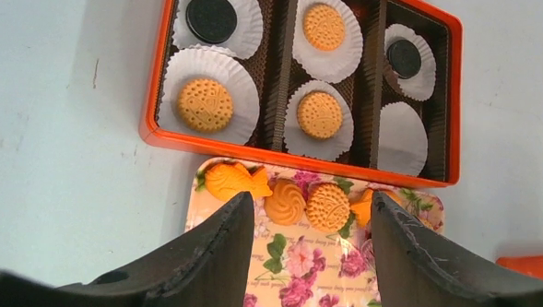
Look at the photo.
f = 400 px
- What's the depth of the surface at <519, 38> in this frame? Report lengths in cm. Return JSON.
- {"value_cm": 57}
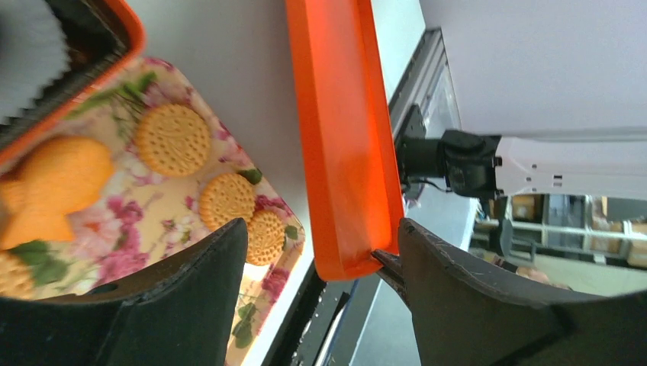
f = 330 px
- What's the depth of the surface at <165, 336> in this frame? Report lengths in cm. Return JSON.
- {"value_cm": 7}
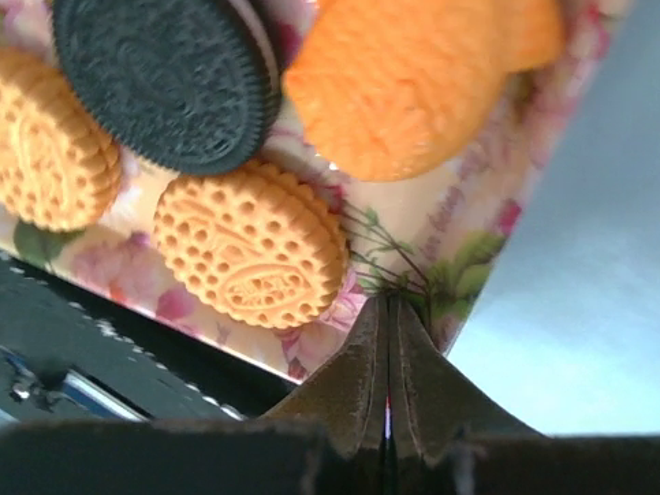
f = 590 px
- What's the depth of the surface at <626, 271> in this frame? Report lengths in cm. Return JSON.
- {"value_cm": 11}
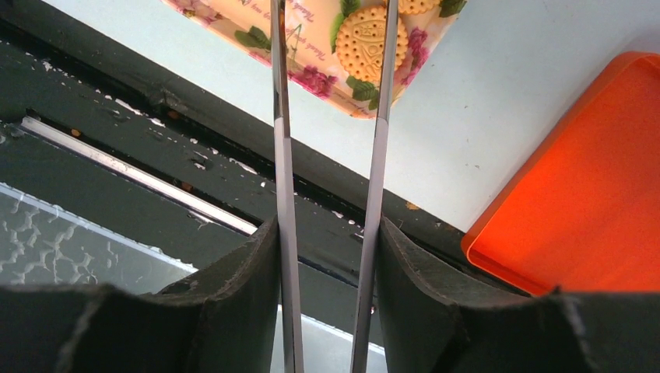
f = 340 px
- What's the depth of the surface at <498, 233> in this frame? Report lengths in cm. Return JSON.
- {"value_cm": 30}
